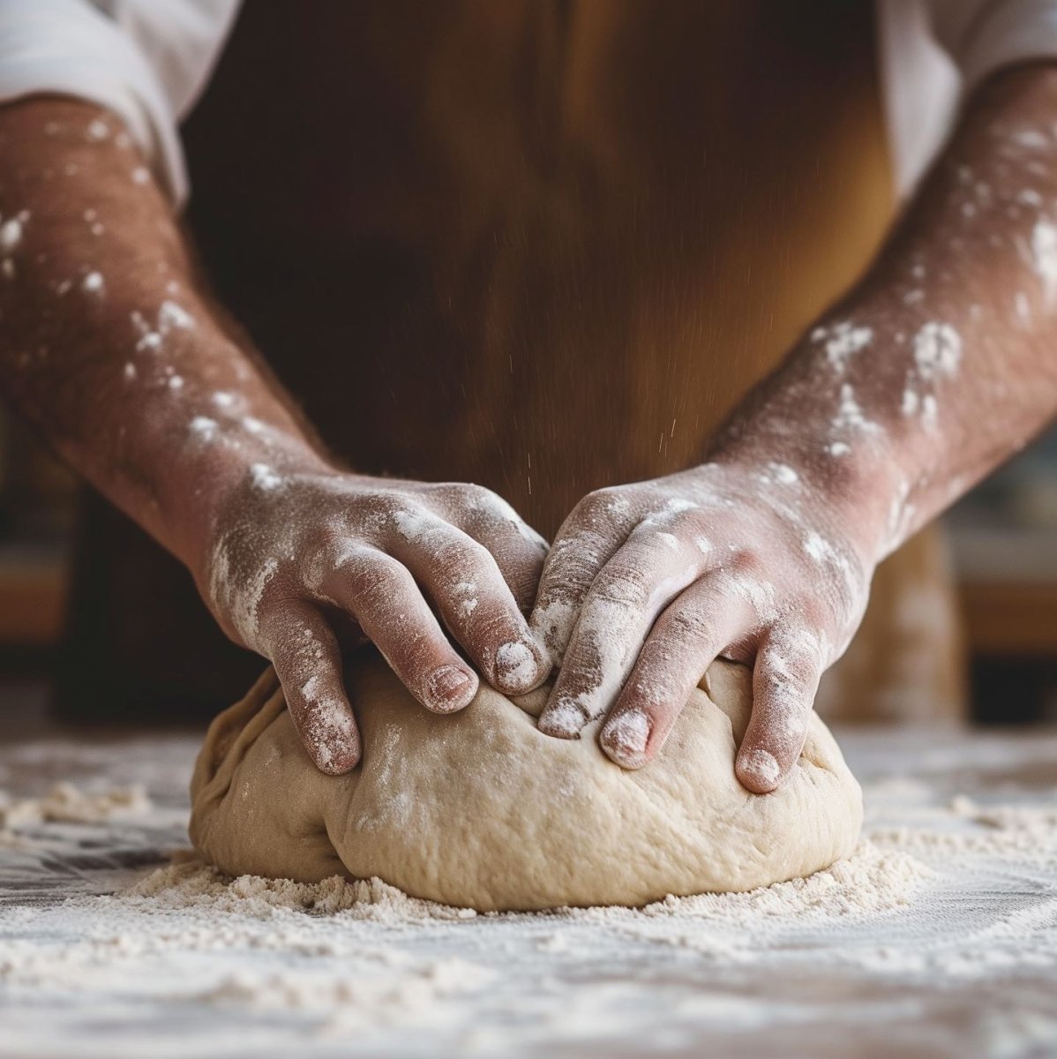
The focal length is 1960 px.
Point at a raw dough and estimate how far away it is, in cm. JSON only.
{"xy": [513, 799], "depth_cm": 75.4}
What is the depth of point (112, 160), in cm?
106.7
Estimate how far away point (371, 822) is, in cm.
75.9
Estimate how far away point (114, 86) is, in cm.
110.3
